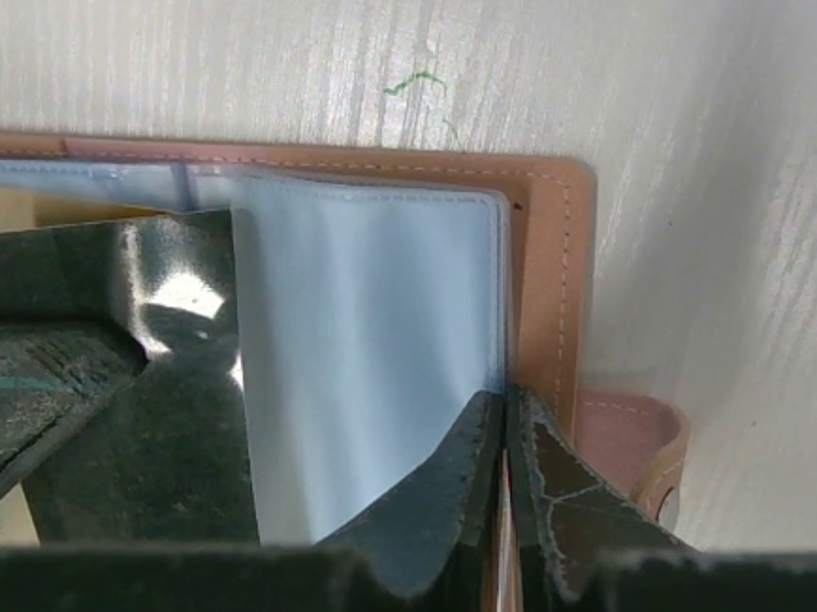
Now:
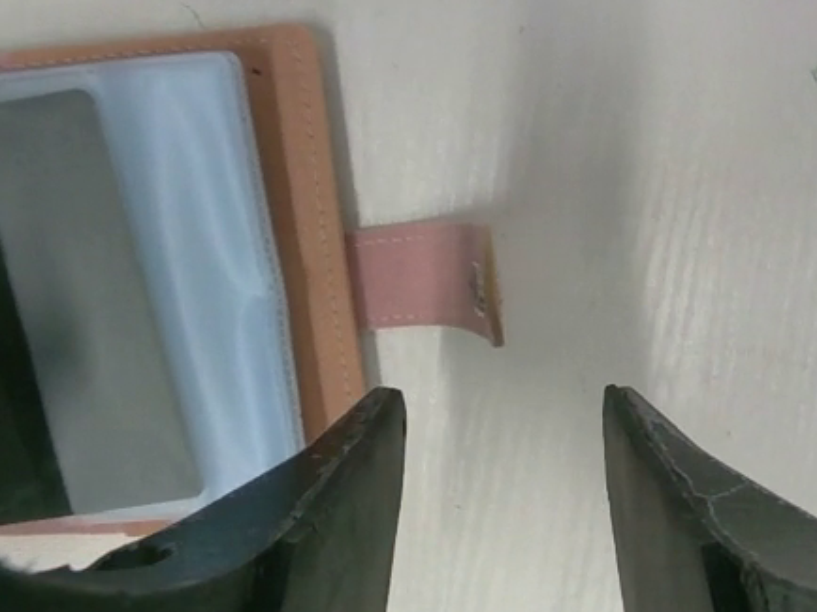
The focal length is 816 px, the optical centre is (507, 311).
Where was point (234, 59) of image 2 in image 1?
[501, 198]
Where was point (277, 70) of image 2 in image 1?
[537, 206]
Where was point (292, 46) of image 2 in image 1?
[563, 186]
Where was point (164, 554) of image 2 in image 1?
on the gripper
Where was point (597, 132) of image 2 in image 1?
out of view
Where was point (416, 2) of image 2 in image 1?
[709, 158]
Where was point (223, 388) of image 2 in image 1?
hidden
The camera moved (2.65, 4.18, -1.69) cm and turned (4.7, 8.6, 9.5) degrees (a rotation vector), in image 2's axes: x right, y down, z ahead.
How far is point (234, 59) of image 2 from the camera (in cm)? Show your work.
In image 1: (501, 198)
Lens distortion: small
With the camera's turn undone = (501, 198) rotated by (-4.7, -8.6, -9.5) degrees = (365, 277)
Parallax in y = 277 − 59 = 218 px
Pixels from centre = 277 − 311 = -34 px
Depth = (focal length × move down − pixels from centre × move ahead) ÷ parallax = (816 × 4.18 − (-34) × (-1.69)) ÷ 218 = (3410.88 − 57.46) ÷ 218 = 3353.42 ÷ 218 = 15.4 cm
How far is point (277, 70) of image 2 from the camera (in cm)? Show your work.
In image 1: (537, 206)
Lens distortion: small
With the camera's turn undone = (537, 206) rotated by (-4.7, -8.6, -9.5) degrees = (403, 279)
Parallax in y = 279 − 70 = 209 px
Pixels from centre = 279 − 311 = -32 px
Depth = (focal length × move down − pixels from centre × move ahead) ÷ parallax = (816 × 4.18 − (-32) × (-1.69)) ÷ 209 = (3410.88 − 54.08) ÷ 209 = 3356.8 ÷ 209 = 16.1 cm
